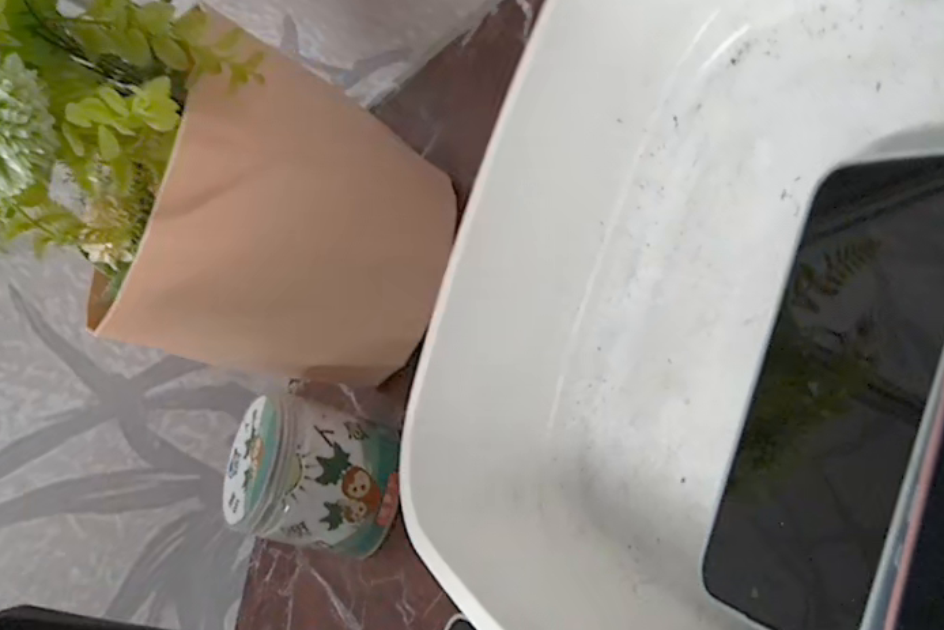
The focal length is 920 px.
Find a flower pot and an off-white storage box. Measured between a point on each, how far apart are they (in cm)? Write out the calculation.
Flower pot: at (267, 221), depth ≈ 50.8 cm
Off-white storage box: at (667, 275), depth ≈ 41.0 cm
Offset across the image ≈ 21.0 cm
Depth offset = 50.8 − 41.0 = 9.8 cm
Distance = √(offset across the image² + depth offset²) = √(21.0² + 9.8²) = 23.2 cm
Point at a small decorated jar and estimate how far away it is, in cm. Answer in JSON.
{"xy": [308, 475], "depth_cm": 53.7}
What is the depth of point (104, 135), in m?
0.420
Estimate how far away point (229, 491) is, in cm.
57.1
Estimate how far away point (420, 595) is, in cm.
52.1
